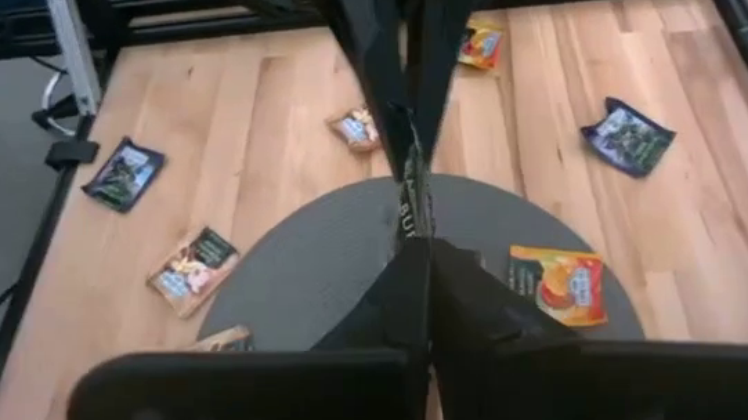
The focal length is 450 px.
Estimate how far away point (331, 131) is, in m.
0.479
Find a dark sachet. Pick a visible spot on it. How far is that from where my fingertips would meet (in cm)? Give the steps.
Where the fingertips would meet: pixel (426, 258), depth ≈ 10.9 cm
Dark sachet: pixel (628, 138), depth ≈ 42.5 cm
Forward = object depth - fingertip depth = 42.5 - 10.9 = 31.6 cm
Right of the fingertips ≈ 22.4 cm
Down from the fingertips ≈ -6.0 cm
Distance = sqrt(forward^2 + right^2 + down^2) = sqrt(31.6^2 + 22.4^2 + (-6.0)^2) = 39.2 cm
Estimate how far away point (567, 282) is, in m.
0.367
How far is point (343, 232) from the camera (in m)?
0.421
